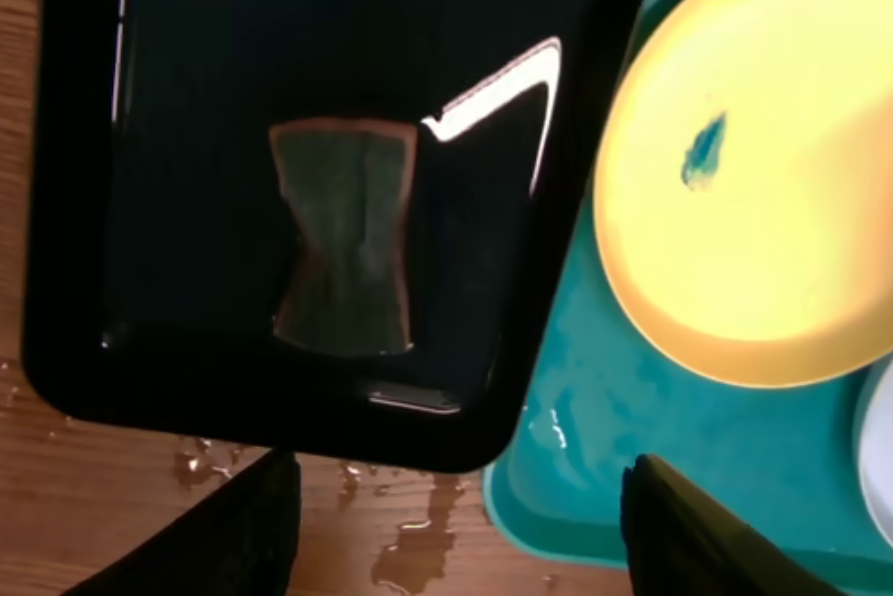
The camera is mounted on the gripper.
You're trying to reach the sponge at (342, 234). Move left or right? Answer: Left.
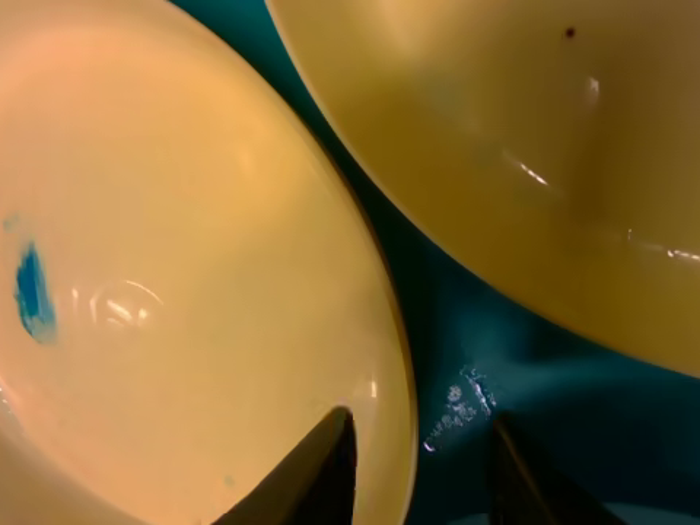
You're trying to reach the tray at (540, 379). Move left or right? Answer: Right.
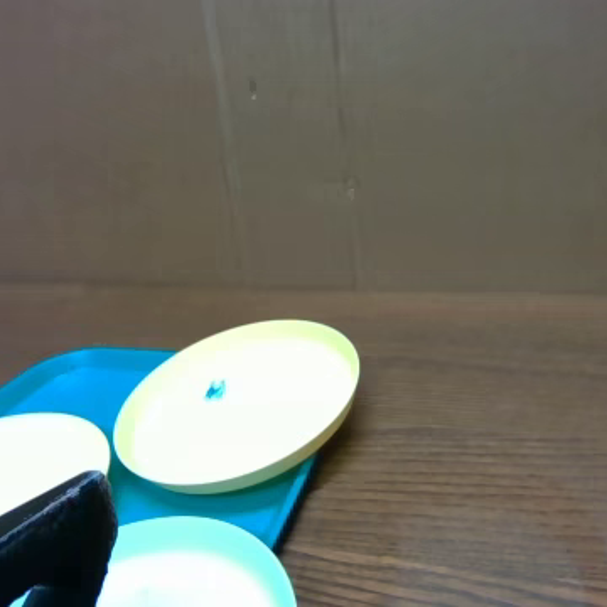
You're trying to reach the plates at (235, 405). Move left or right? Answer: Left.
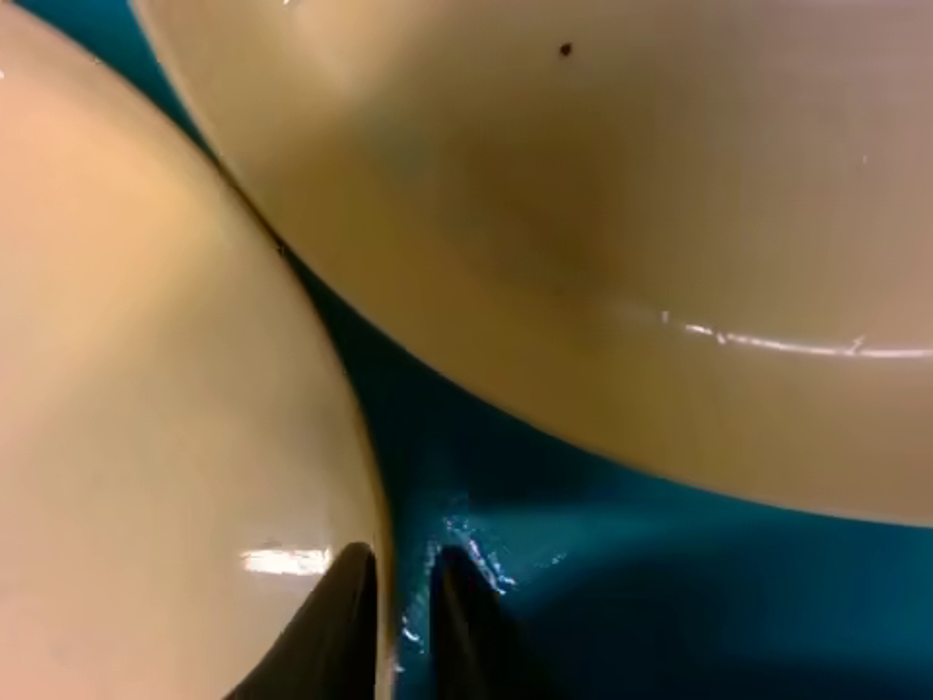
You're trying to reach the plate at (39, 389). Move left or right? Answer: Left.
